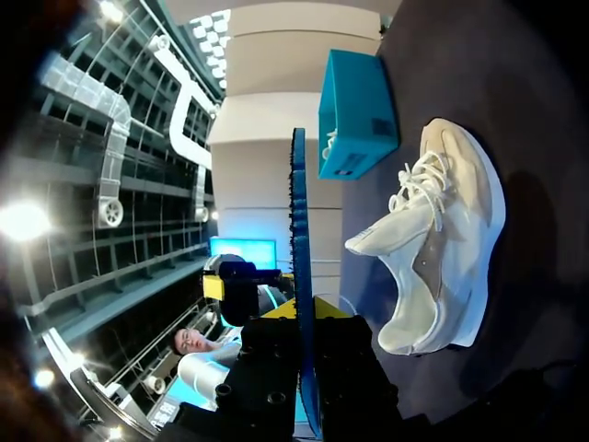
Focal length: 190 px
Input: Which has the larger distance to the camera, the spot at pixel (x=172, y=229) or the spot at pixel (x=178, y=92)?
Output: It's the spot at pixel (x=172, y=229).
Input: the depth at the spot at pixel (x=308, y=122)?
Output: Approximately 1.64 m.
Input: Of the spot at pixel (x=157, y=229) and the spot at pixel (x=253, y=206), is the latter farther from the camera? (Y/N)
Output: N
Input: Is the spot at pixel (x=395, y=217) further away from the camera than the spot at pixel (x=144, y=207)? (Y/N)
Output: N
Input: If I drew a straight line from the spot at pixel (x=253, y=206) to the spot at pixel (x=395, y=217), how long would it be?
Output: Looks like 1.92 m.
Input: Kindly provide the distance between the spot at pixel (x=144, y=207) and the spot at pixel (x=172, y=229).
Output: Straight line: 1.53 m.
